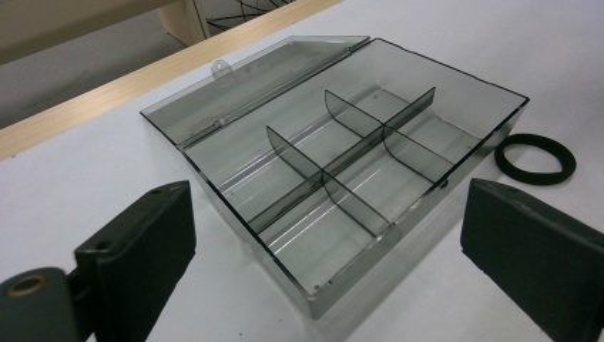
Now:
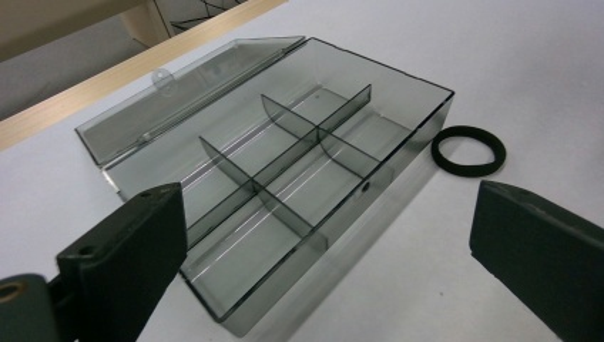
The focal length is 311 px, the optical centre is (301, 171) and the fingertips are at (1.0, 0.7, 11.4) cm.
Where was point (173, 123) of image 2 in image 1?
[245, 111]
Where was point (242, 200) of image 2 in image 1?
[310, 190]
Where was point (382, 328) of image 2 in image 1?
[452, 324]
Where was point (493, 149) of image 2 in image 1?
[560, 159]
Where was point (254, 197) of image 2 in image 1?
[320, 188]
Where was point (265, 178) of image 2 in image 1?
[333, 171]
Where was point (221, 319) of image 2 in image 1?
[313, 296]
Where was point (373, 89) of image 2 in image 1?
[437, 92]
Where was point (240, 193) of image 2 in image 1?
[308, 182]
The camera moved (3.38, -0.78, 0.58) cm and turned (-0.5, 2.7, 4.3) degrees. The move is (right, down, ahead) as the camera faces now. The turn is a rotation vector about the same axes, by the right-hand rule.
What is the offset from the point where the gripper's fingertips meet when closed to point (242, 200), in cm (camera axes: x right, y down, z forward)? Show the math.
Same point in image 1: (310, 190)
Lens distortion: small
Without the rotation = (310, 190) rotated by (0.5, -2.7, -4.3) degrees = (297, 187)
Shift in x = 297 - 242 = 55 px
Pixels from centre = 297 - 301 = -4 px
Depth = (focal length · move right - pixels from centre · move ahead) / shift = (311 · 3.38 - (-4) · 0.58) / 55 = (1051.18 - (-2.32)) / 55 = 1053.5 / 55 = 19.2 cm
Right of the camera = (x - centre x) · depth / focal length = (242 - 301) · 19.2 / 311 = -3.6 cm
Down from the camera = (y - centre y) · depth / focal length = (200 - 171) · 19.2 / 311 = 1.8 cm
Offset = (right, down, depth) - fingertips = (-3.6, 1.8, 19.2) - (1.0, 0.7, 11.4) = (-4.6, 1.1, 7.8) cm
Would the fingertips close on that exact spot? no
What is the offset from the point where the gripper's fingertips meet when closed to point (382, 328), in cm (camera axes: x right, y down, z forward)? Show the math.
Same point in image 1: (452, 324)
Lens distortion: small
Without the rotation = (452, 324) rotated by (0.5, -2.7, -4.3) degrees = (444, 306)
Shift in x = 444 - 382 = 62 px
Pixels from centre = 444 - 301 = 143 px
Depth = (focal length · move right - pixels from centre · move ahead) / shift = (311 · 3.38 - 143 · 0.58) / 62 = (1051.18 - 82.94) / 62 = 968.24 / 62 = 15.6 cm
Right of the camera = (x - centre x) · depth / focal length = (382 - 301) · 15.6 / 311 = 4.1 cm
Down from the camera = (y - centre y) · depth / focal length = (328 - 171) · 15.6 / 311 = 7.9 cm
Offset = (right, down, depth) - fingertips = (4.1, 7.9, 15.6) - (1.0, 0.7, 11.4) = (3.1, 7.2, 4.2) cm
Would the fingertips close on that exact spot? no
